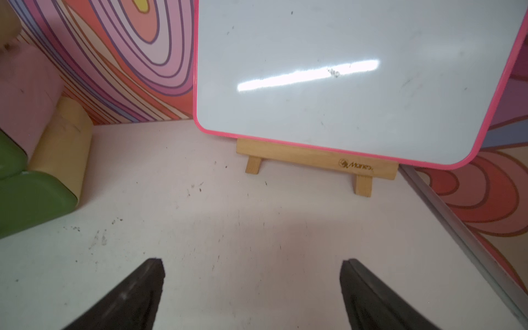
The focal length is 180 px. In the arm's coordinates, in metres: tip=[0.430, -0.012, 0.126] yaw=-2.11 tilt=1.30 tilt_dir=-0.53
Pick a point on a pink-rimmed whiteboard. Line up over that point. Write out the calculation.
Pink-rimmed whiteboard: at (343, 71)
Where the gripper would land: (258, 319)
Error right in the image ≈ 0.100 m
Error up in the image ≈ 0.191 m
Image right, in the arm's axes = (cos(yaw), sin(yaw)) = (cos(-2.11), sin(-2.11)) = (-0.513, -0.858)
Image up, in the arm's axes = (-sin(yaw), cos(yaw)) = (0.858, -0.513)
Move = error right · image right + error up · image up = 0.100 · (-0.513, -0.858) + 0.191 · (0.858, -0.513) = (0.113, -0.184) m
Target = tip + move = (0.430, -0.012) + (0.113, -0.184) = (0.543, -0.196) m
Distance to move = √(0.113² + (-0.184)²) = 0.216 m
Lined up before the move (within 0.02 m)? 0.216 ≥ 0.02, so no
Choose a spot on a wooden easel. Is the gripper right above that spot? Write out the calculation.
Wooden easel: at (314, 160)
Where the gripper would land: (258, 319)
Error right in the image ≈ 0.072 m
Error up in the image ≈ 0.140 m
Image right, in the arm's axes = (cos(yaw), sin(yaw)) = (cos(-2.11), sin(-2.11)) = (-0.513, -0.858)
Image up, in the arm's axes = (-sin(yaw), cos(yaw)) = (0.858, -0.513)
Move = error right · image right + error up · image up = 0.072 · (-0.513, -0.858) + 0.140 · (0.858, -0.513) = (0.083, -0.134) m
Target = tip + move = (0.430, -0.012) + (0.083, -0.134) = (0.513, -0.146) m
Distance to move = √(0.083² + (-0.134)²) = 0.158 m
Lined up (within 0.02 m)? 0.158 ≥ 0.02, so no
